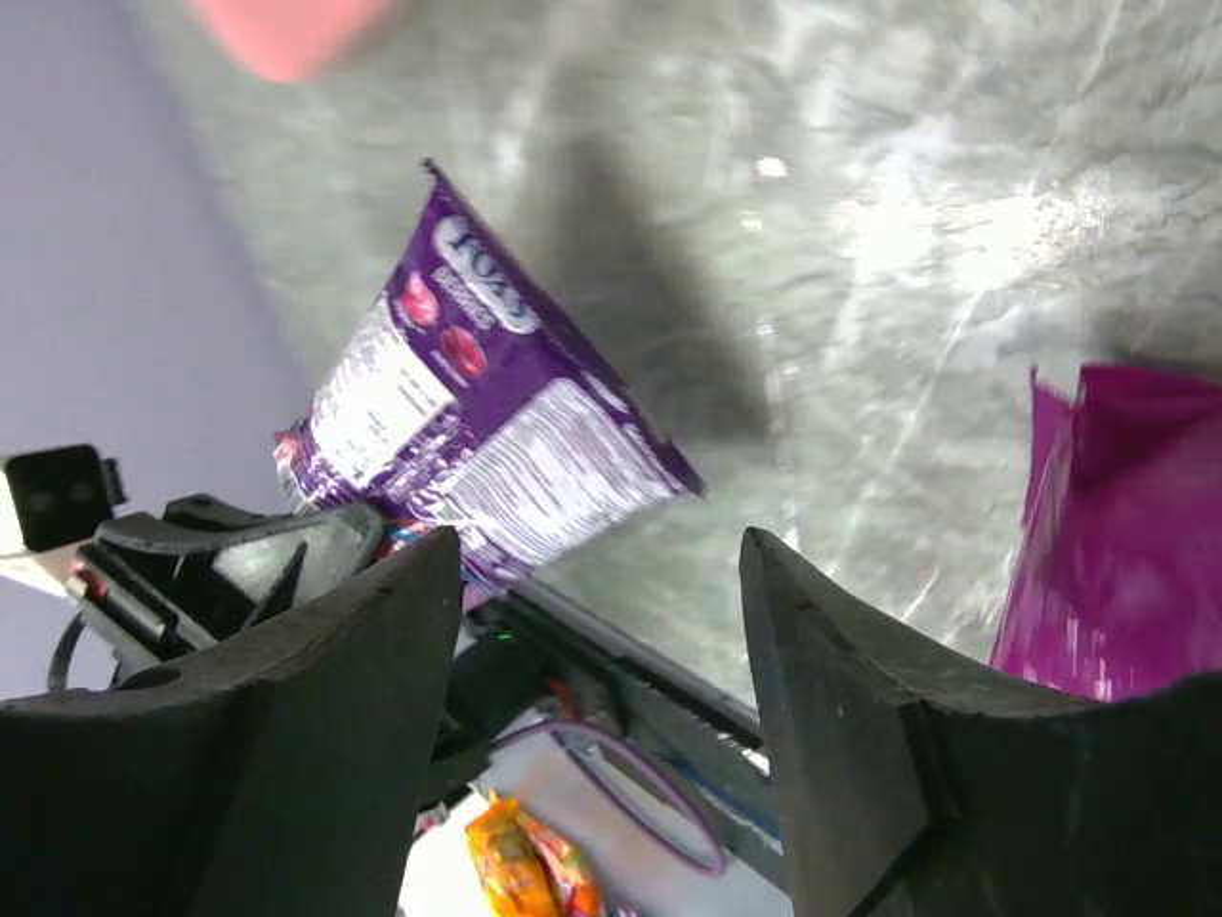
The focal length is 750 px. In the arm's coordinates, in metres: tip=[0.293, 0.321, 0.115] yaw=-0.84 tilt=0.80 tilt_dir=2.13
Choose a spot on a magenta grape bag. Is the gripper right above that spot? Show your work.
Magenta grape bag: pixel (468, 411)
Spot straight below the gripper: (892, 332)
Error right in the picture ≈ -0.105 m
Error up in the picture ≈ -0.047 m
Picture right, in the arm's axes = (cos(yaw), sin(yaw)) = (cos(-0.84), sin(-0.84)) = (0.667, -0.745)
Picture up, in the arm's axes = (-sin(yaw), cos(yaw)) = (0.745, 0.667)
Move = error right × picture right + error up × picture up = -0.105 × (0.667, -0.745) + (-0.047) × (0.745, 0.667) = (-0.105, 0.047) m
Target = tip + move = (0.293, 0.321) + (-0.105, 0.047) = (0.188, 0.368) m
Distance to move = √((-0.105)² + 0.047²) = 0.115 m
Lined up (within 0.02 m)? 0.115 ≥ 0.02, so no
